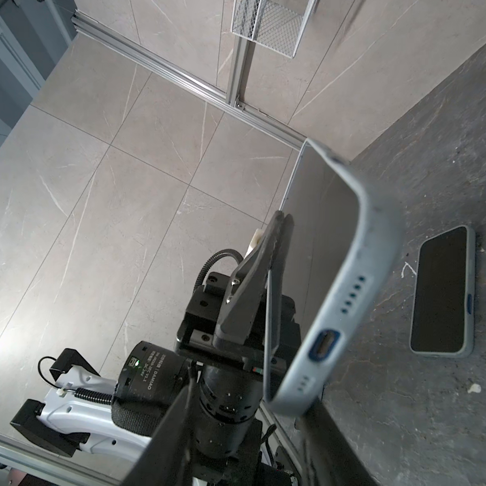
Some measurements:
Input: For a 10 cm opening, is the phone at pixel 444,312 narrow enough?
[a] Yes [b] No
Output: [a] Yes
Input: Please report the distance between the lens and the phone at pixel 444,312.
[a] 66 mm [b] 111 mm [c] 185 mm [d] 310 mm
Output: [d] 310 mm
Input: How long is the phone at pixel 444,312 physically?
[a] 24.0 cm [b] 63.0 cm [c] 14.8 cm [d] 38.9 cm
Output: [c] 14.8 cm
